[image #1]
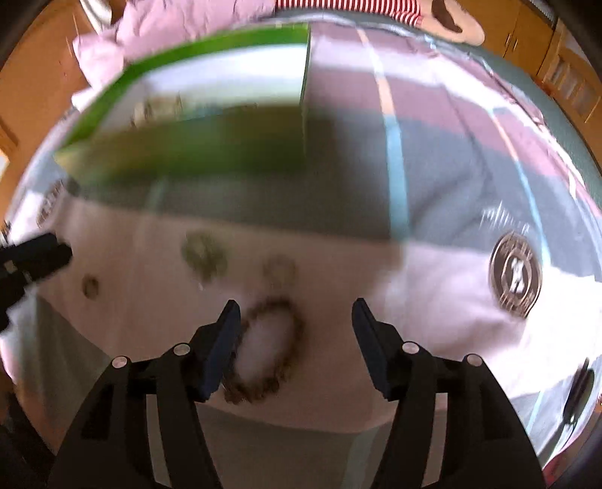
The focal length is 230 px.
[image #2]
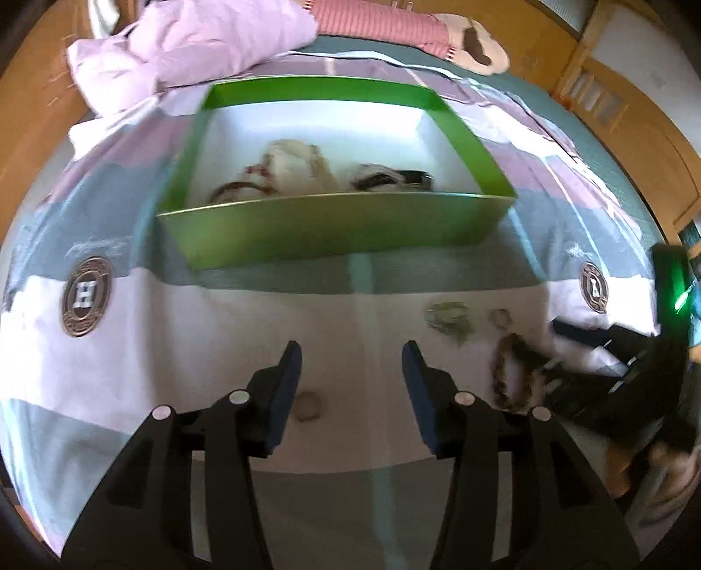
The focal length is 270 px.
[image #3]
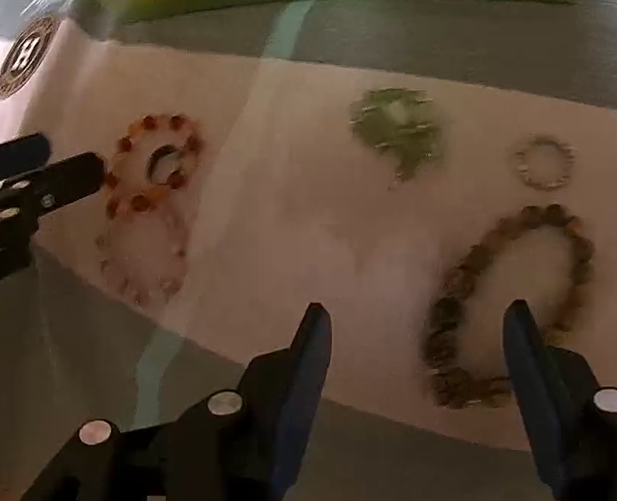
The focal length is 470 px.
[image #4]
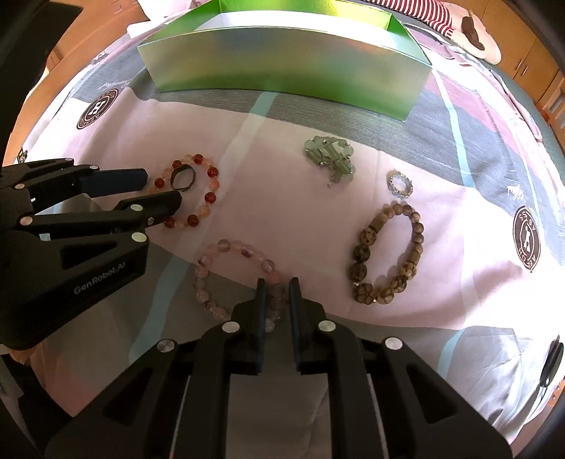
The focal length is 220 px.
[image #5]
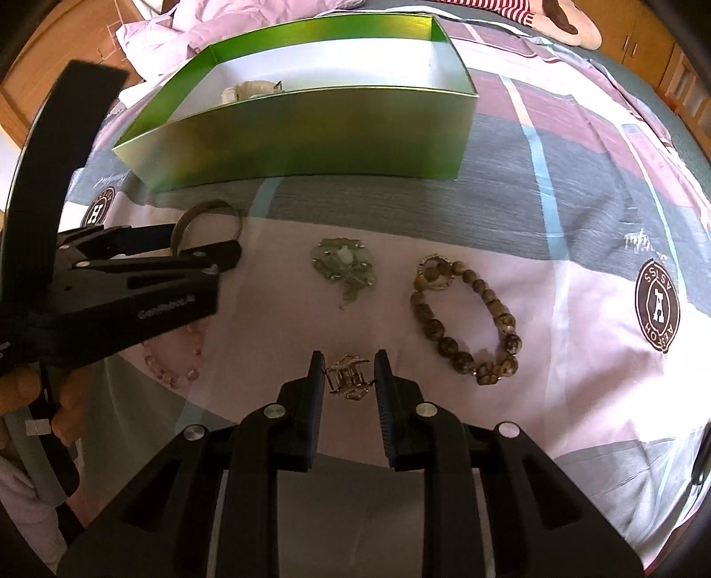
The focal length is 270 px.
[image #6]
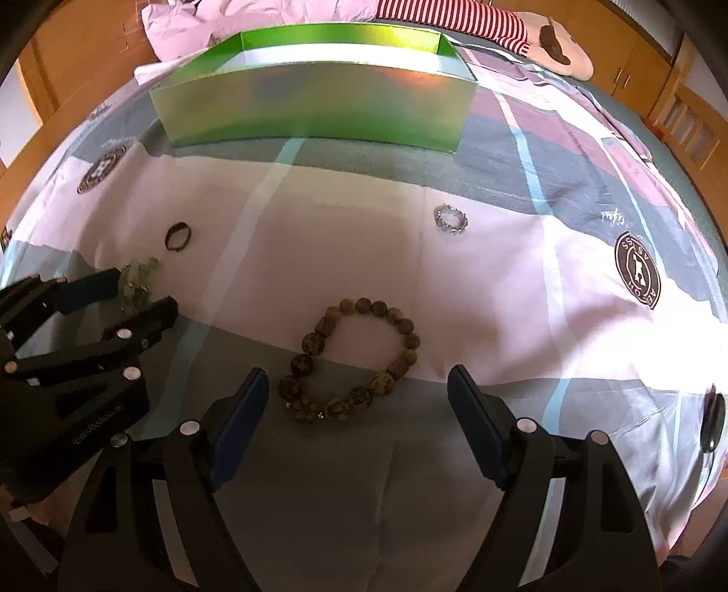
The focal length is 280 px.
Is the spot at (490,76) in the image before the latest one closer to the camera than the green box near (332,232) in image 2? nope
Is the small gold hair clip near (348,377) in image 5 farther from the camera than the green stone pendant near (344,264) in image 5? nope
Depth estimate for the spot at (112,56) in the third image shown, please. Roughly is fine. 260 mm
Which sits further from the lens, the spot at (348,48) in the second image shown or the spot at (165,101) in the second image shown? the spot at (348,48) in the second image shown
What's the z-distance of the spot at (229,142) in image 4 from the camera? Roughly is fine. 160 mm
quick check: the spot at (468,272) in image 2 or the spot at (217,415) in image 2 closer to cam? the spot at (217,415) in image 2
